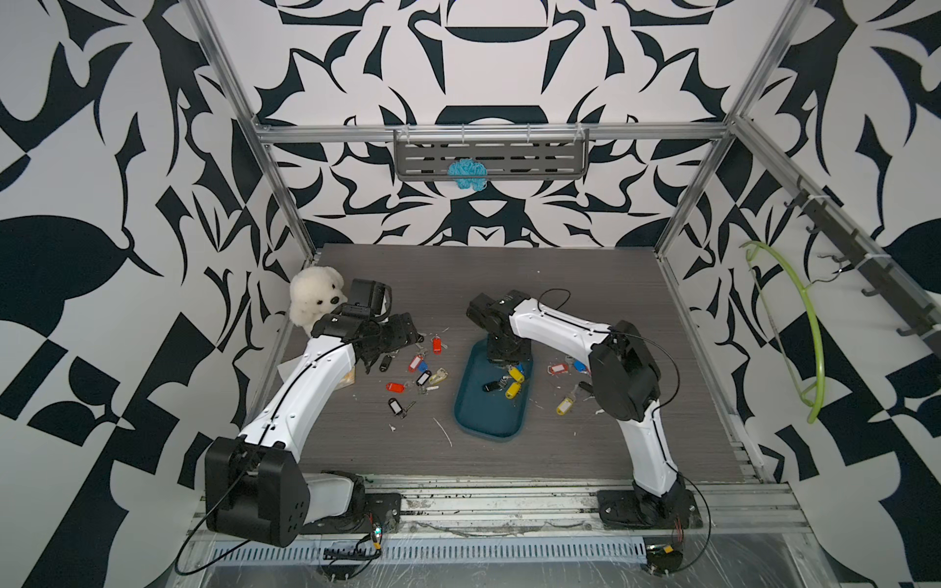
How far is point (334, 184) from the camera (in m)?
1.07
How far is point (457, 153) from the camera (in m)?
0.96
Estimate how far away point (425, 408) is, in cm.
89.4
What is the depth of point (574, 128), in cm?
94.1
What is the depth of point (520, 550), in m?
0.72
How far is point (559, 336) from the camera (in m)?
0.60
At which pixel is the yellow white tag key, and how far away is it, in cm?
(565, 405), 89.7 cm
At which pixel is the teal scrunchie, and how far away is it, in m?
(463, 167), 0.923 m
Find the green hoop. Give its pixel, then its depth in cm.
(816, 394), 65.2 cm
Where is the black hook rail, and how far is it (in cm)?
(923, 322), 51.2 cm
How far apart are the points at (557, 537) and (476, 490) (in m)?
0.18
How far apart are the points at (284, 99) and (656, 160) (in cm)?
97.7
